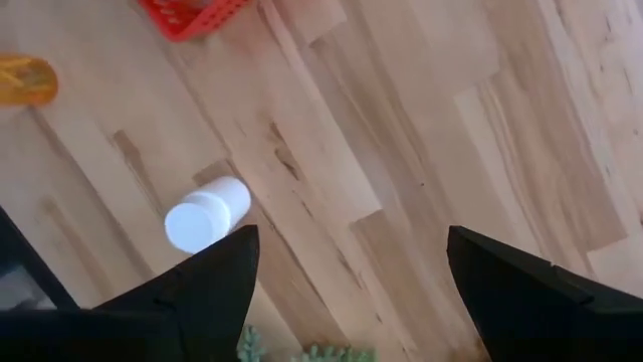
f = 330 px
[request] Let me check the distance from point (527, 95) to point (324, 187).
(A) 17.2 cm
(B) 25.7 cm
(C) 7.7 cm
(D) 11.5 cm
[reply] (A) 17.2 cm
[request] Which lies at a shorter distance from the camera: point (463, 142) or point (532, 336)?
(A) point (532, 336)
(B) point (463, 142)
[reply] (A) point (532, 336)
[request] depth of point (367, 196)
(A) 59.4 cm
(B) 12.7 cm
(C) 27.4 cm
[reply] (C) 27.4 cm
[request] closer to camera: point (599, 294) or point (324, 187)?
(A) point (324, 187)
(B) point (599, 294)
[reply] (B) point (599, 294)
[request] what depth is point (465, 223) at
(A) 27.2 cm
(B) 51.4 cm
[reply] (A) 27.2 cm
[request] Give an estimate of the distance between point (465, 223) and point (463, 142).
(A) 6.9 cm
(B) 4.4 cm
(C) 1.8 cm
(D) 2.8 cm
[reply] (A) 6.9 cm
